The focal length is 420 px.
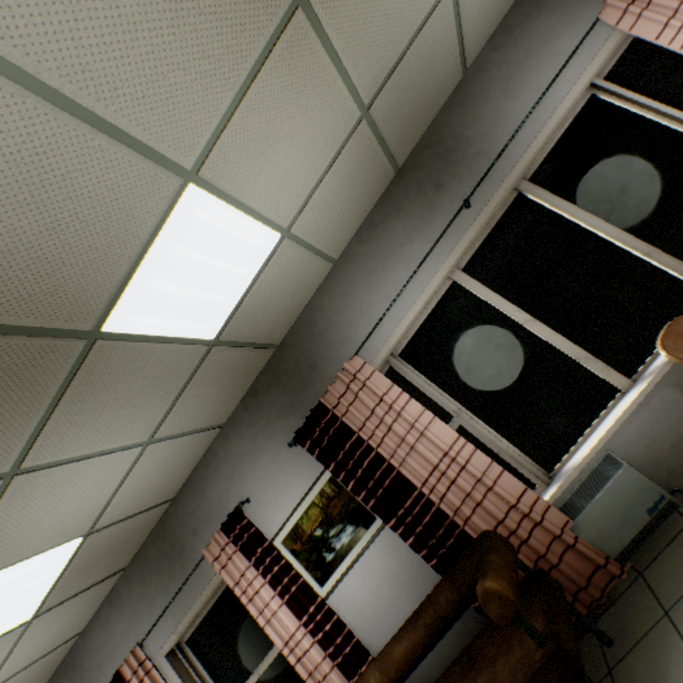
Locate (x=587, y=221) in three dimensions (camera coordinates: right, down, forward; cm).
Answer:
(198, -97, 332)

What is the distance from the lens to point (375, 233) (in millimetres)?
3816

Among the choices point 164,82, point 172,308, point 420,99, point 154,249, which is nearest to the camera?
point 164,82

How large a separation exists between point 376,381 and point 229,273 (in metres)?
1.56

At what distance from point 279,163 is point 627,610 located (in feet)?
12.1

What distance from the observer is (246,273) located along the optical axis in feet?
9.70

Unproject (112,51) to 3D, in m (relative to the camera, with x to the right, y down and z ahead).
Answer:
(-0.84, -1.07, 1.47)

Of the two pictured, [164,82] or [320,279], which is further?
[320,279]

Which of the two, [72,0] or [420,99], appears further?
[420,99]

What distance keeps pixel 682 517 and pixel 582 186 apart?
254cm

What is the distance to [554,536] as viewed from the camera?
10.2 ft

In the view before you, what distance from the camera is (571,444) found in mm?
3349

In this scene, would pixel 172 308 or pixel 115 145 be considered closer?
pixel 115 145

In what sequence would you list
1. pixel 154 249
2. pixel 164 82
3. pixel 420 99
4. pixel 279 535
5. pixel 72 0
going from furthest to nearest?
pixel 279 535 > pixel 420 99 > pixel 154 249 > pixel 164 82 > pixel 72 0

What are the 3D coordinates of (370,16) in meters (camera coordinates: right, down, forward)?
(0.17, -1.88, 2.30)

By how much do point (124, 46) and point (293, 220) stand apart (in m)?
1.60

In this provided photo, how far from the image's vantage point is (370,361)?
3.78 meters

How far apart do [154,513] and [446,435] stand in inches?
121

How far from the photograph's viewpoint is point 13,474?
2.48 m

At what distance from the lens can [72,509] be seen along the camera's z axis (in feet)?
10.3

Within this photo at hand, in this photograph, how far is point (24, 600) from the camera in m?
3.45

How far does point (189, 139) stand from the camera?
1936 mm

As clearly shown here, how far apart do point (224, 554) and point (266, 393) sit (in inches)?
60.6
